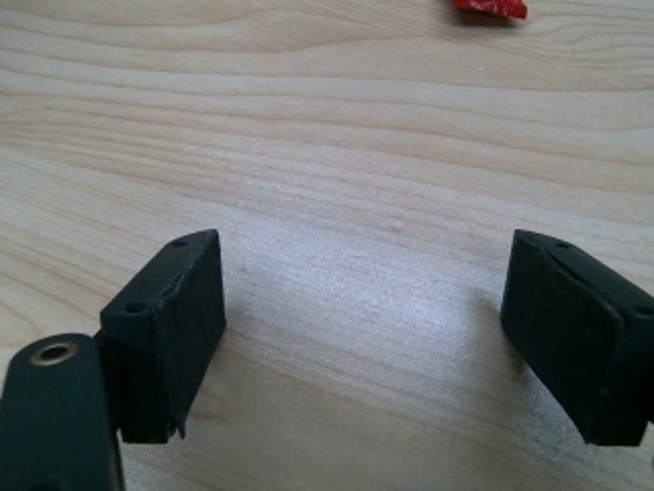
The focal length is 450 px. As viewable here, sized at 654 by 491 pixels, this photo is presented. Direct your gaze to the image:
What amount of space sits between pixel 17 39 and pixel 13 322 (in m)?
0.109

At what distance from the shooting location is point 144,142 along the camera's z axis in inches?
5.23

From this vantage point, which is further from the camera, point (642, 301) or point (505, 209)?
point (505, 209)

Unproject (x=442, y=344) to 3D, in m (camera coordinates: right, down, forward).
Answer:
(0.027, 0.023, 0.103)

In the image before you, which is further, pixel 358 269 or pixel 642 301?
pixel 358 269

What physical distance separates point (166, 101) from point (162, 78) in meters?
0.011

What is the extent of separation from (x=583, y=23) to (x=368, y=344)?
140mm

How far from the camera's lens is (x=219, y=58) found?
0.150 meters

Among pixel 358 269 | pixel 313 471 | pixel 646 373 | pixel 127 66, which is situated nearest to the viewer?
pixel 646 373

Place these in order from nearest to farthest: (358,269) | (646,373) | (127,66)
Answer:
(646,373) < (358,269) < (127,66)

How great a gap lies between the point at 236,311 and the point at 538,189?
3.47 inches

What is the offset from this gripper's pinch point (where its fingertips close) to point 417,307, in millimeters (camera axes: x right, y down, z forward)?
(13, 9, -5)

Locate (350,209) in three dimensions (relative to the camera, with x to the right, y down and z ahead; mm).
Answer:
(6, -10, 121)

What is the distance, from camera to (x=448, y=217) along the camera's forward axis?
0.119m

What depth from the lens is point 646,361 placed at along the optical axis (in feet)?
0.203

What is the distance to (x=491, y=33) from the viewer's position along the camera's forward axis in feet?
0.505

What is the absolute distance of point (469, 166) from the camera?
12.7 centimetres

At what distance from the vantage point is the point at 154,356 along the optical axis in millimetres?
63

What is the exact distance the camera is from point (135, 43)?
15.4cm

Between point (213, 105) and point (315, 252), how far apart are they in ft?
0.201

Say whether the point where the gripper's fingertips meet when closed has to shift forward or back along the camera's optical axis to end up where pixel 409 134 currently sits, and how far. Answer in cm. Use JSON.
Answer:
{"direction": "forward", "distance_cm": 2.0}

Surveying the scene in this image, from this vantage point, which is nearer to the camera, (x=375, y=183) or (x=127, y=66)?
(x=375, y=183)

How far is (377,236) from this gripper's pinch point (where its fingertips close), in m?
0.011

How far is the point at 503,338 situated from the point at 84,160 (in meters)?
0.125

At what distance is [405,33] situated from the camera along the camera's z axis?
0.507ft

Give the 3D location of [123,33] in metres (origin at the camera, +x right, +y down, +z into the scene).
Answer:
(-0.072, -0.075, 0.157)

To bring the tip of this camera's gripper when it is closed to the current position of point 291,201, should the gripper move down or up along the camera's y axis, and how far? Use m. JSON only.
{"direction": "up", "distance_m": 0.018}
